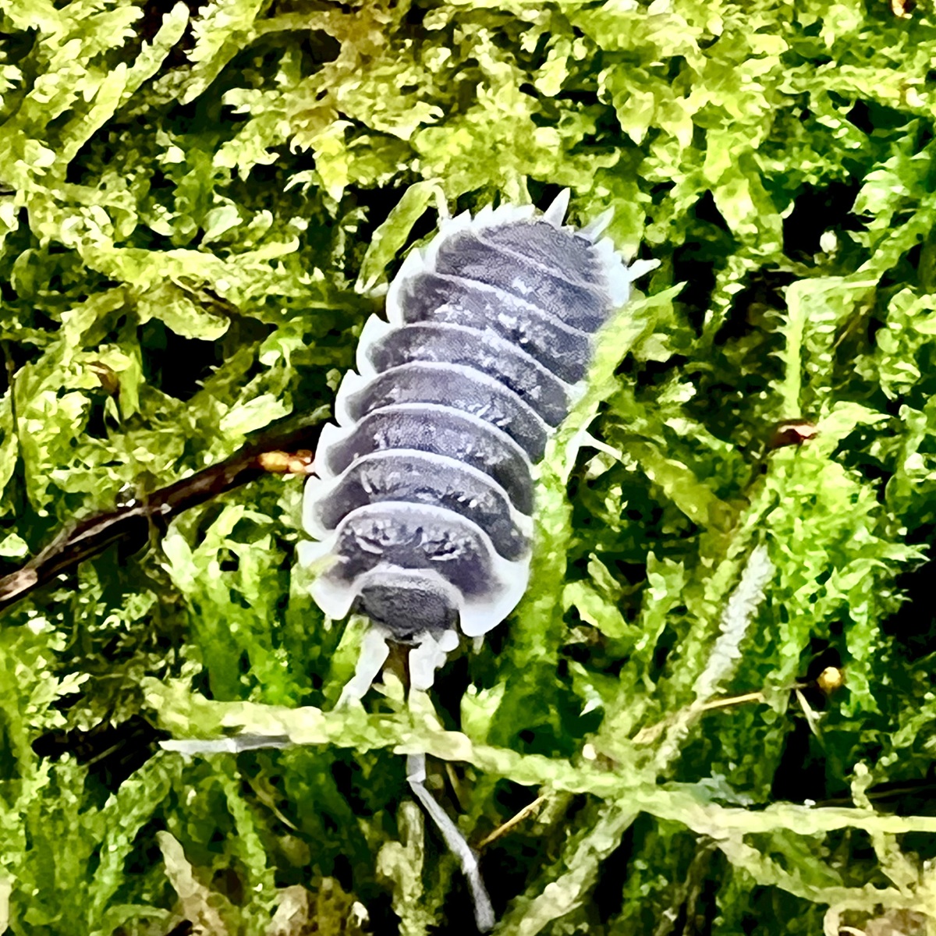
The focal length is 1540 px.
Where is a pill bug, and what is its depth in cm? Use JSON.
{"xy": [457, 443], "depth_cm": 4.9}
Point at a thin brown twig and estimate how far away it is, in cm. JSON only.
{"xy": [514, 820], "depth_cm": 4.8}
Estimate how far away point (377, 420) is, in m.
0.05
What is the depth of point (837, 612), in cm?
4.8
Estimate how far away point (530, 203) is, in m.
0.05
